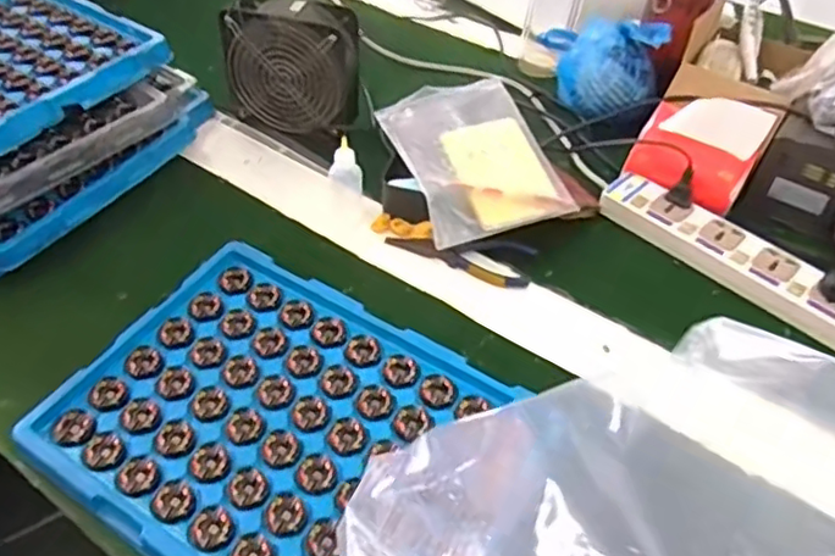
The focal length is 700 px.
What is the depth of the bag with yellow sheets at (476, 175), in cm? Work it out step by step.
Endpoints: (427, 85), (497, 233)
Actual size ≈ 17.0 cm
Size in the image = √((497 − 427)² + (233 − 85)²) = 164 px
Distance from the camera = focal length × actual size ÷ size in the image = 700 × 17.0 ÷ 164 = 72.6 cm
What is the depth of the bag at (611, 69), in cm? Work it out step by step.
Endpoints: (536, 38), (671, 38)
Actual size ≈ 16.8 cm
Size in the image = 671 − 536 = 135 px
Distance from the camera = focal length × actual size ÷ size in the image = 700 × 16.8 ÷ 135 = 87.1 cm
